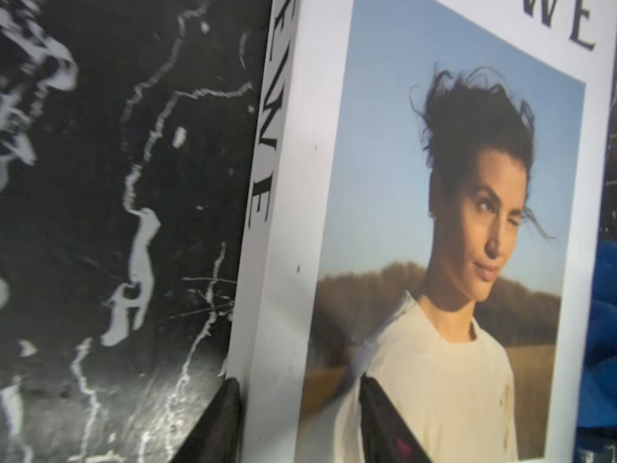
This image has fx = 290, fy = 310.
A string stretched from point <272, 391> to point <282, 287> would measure 31 mm.
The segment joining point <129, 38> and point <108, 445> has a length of 148 mm.
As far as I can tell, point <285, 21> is 104 mm from the camera.
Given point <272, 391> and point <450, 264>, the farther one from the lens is point <450, 264>.
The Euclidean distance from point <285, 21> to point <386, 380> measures 130 mm.
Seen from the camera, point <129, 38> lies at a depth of 110 mm.
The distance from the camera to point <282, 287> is 94 mm.
